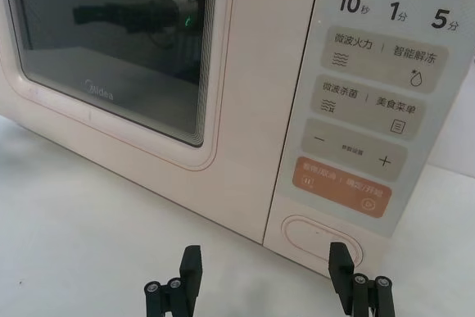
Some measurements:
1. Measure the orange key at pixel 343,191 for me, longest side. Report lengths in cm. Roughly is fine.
6
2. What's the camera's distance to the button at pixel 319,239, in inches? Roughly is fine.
9
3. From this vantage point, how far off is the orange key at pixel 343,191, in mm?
197
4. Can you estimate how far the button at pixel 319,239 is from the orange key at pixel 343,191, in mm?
44
